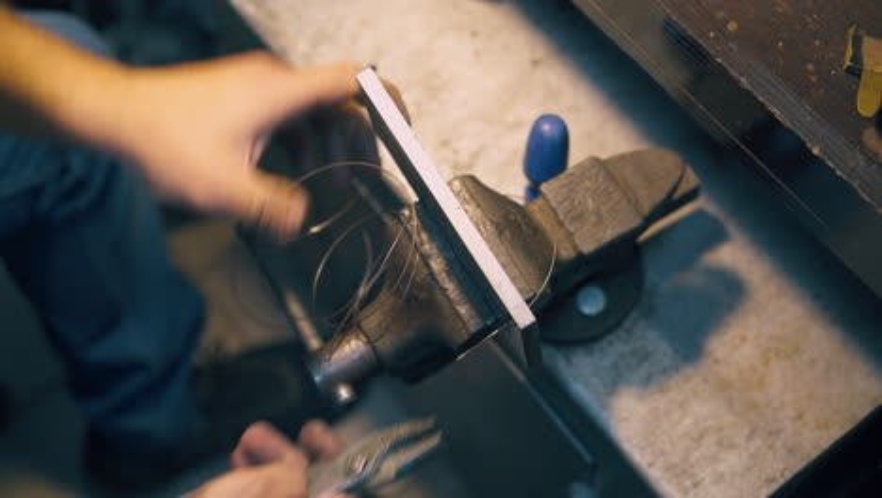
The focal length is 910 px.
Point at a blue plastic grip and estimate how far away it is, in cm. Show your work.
Position in the image: (545, 151)
Opposite edges: (532, 199), (556, 116)
Apparent span = sqrt((556 - 532)^2 + (199 - 116)^2) = 86 px
Actual span: about 5.5 cm
Distance from the camera = focal length * actual span / apparent span = 910 * 5.5 / 86 = 58.2 cm
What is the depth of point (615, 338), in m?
0.58
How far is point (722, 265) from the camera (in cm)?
58.8
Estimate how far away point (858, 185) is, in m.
0.49
